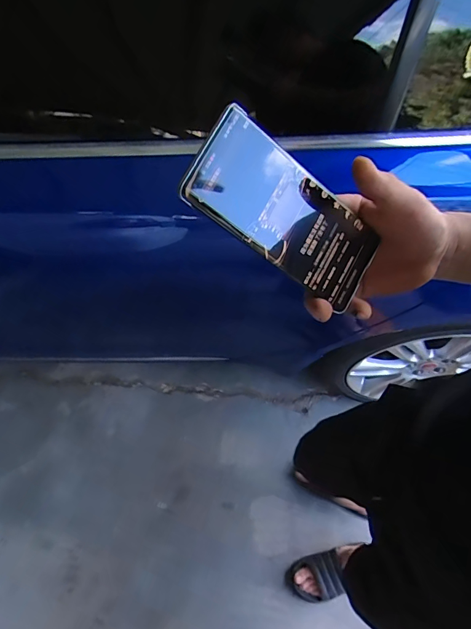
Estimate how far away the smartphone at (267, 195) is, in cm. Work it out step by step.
Opposite edges: (201, 147), (367, 269)
Real size across the view ≈ 15.6 cm
Size in the image = sqrt((367 - 201)^2 + (269 - 147)^2) = 206 px
Focal length ≈ 410 px
Depth = focal length * real size / size in the image = 410 * 15.6 / 206 = 31.0 cm
